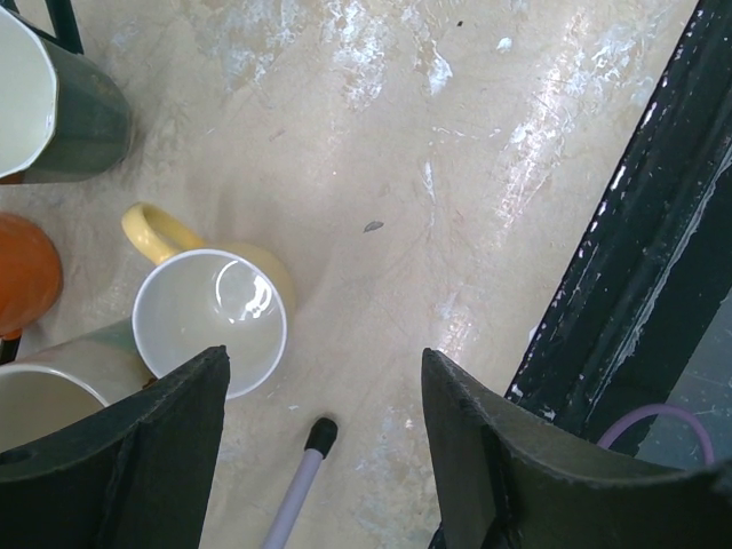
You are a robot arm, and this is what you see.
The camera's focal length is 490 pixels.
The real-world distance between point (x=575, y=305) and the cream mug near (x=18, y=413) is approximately 356 millimetres.
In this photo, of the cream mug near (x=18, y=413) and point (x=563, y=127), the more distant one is point (x=563, y=127).
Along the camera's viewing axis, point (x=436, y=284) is 356 millimetres out.
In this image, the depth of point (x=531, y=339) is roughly 365 millimetres.
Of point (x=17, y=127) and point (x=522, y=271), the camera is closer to point (x=17, y=127).
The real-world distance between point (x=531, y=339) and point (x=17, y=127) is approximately 343 millimetres.
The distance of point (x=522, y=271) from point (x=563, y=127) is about 103 millimetres.
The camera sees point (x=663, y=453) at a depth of 375 millimetres.
